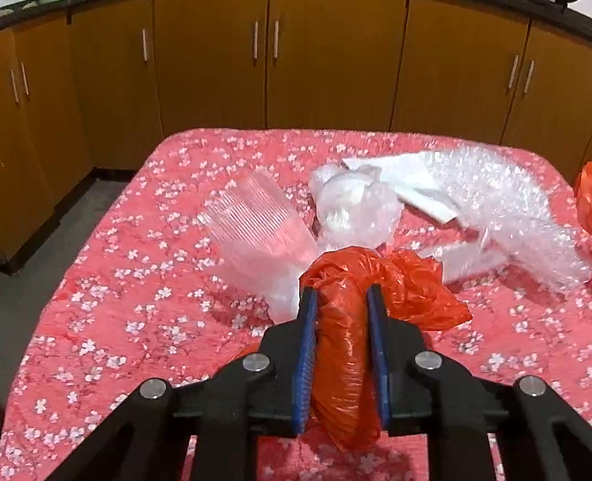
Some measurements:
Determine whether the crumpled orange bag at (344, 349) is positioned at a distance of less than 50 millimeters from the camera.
Nope

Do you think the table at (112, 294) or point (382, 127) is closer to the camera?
The table at (112, 294)

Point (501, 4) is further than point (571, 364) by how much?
483 millimeters

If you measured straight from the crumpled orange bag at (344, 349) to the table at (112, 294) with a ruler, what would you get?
196 millimeters

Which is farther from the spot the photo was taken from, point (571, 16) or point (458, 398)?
Point (571, 16)

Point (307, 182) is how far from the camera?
336 millimeters

